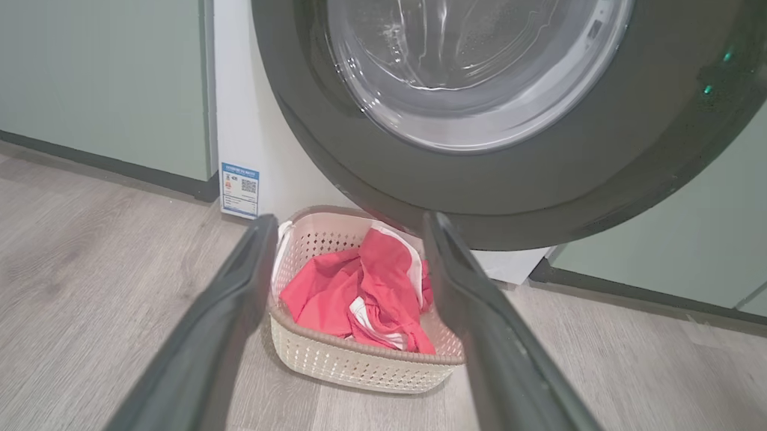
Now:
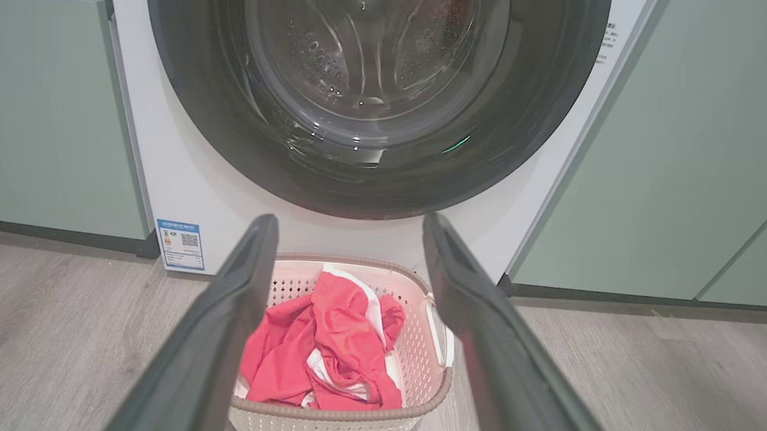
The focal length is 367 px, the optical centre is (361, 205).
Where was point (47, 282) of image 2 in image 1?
[114, 210]
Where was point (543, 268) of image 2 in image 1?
[585, 255]
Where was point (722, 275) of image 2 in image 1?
[763, 290]
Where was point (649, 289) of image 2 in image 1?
[690, 292]
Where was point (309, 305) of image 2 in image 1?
[355, 258]
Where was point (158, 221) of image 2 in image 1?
[222, 165]
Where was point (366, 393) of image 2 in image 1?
[402, 343]
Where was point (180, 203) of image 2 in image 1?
[245, 151]
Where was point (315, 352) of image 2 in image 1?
[358, 299]
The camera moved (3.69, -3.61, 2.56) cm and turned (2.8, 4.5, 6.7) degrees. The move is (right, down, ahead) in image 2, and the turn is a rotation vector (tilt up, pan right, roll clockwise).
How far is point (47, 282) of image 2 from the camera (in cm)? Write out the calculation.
Same point in image 1: (114, 210)
Lens distortion: too large to triangulate
Depth by eye ~ 64.7 cm
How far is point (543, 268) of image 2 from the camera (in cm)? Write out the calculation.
Same point in image 1: (585, 255)
Lens distortion: small
Corrected for the turn = (585, 255) rotated by (-2.8, -4.5, -6.7) degrees = (553, 247)
Disparity in y = 247 - 268 = -21 px
Pixels from centre = 247 - 205 = 42 px
Depth = (focal length * move down - pixels from centre * move ahead) / disparity = (367 * (-3.61) - 42 * 2.56) / (-21) = (-1324.87 - 107.52) / (-21) = -1432.39 / (-21) = 68.2 cm
